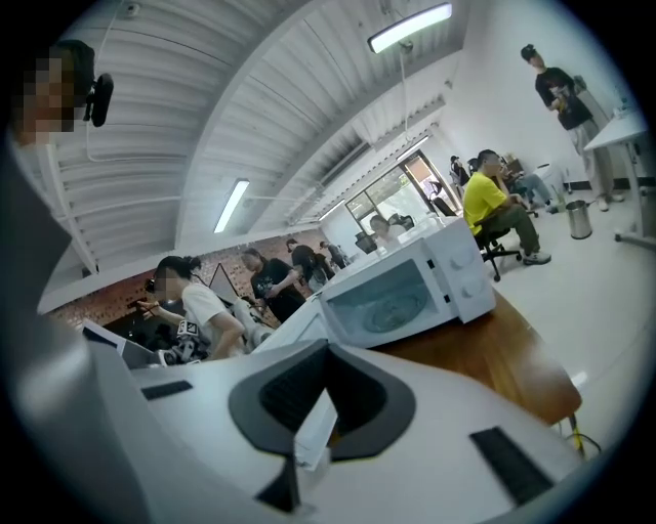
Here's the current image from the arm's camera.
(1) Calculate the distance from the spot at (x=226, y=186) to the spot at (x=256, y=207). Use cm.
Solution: 110.6 cm.
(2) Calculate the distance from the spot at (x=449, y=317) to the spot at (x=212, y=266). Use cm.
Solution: 348.7 cm.
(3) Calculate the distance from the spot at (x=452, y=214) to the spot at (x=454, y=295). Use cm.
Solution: 180.6 cm.
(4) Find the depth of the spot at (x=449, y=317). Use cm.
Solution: 33.5 cm.
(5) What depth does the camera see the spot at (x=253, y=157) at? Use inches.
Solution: 78.6 in.
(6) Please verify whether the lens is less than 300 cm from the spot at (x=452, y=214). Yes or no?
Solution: Yes.
